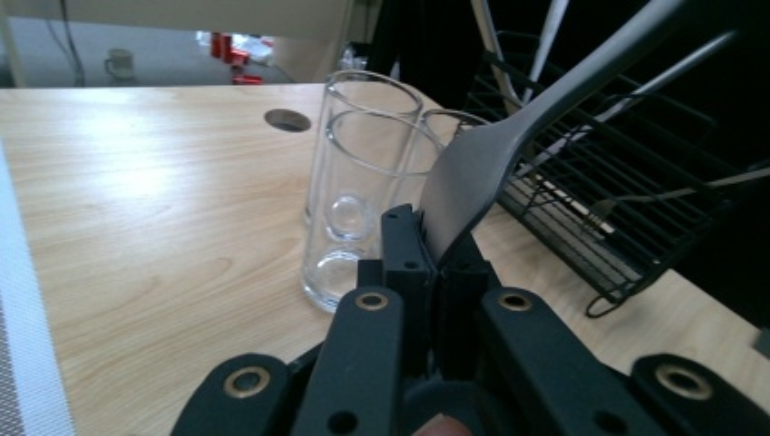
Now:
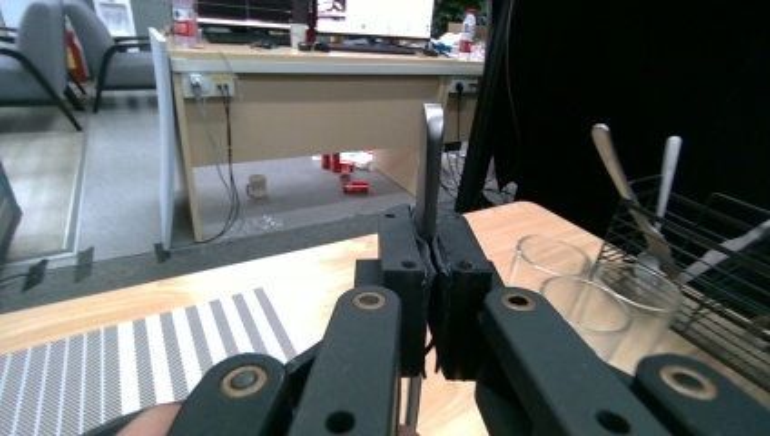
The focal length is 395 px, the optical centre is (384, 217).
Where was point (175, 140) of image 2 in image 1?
out of view
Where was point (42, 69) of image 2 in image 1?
out of view
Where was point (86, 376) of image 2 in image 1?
out of view
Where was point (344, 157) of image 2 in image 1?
[238, 45]
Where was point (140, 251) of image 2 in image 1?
out of view
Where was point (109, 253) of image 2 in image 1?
out of view
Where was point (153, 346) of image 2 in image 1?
out of view
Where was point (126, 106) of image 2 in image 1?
out of view
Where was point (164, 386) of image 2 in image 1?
out of view
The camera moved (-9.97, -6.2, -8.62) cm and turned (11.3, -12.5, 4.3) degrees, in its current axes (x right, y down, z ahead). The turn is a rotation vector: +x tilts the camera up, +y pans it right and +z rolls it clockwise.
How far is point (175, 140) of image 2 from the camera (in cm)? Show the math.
Same point in image 1: out of view, so can't triangulate
Depth by eye ≈ 143.6 cm
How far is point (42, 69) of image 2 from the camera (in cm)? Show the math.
Same point in image 1: out of view, so can't triangulate
Depth by eye ≈ 241.0 cm
